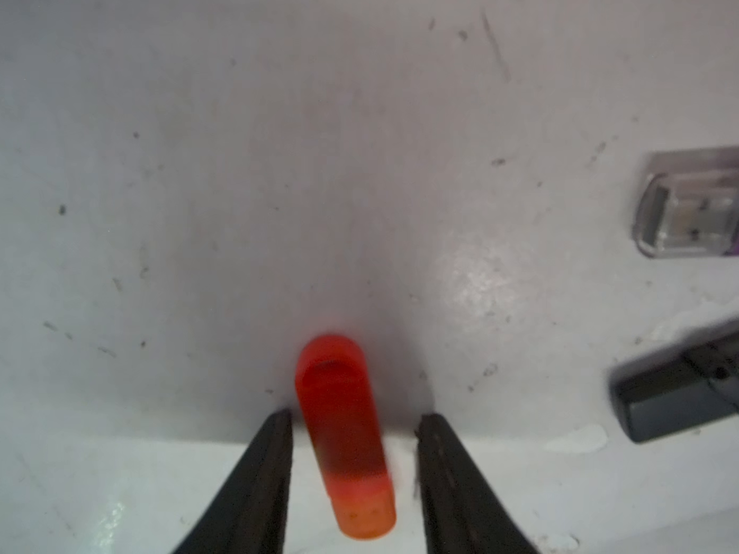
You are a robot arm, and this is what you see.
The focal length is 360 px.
> Tell me how far the end effector's fingertips are from the orange-red usb flash drive at (341,430). Reply in plain English.
That's about 14 mm.
> Break down the path from the hand to the black drive at (719,386) into its three gripper-frame parts. Reply in plain English.
Shift 85 mm to the right, 19 mm up and 2 mm back.
